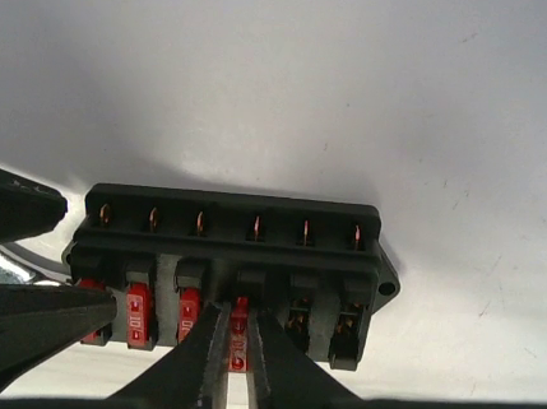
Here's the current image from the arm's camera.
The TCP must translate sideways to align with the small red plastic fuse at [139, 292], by 2.5cm to the left.
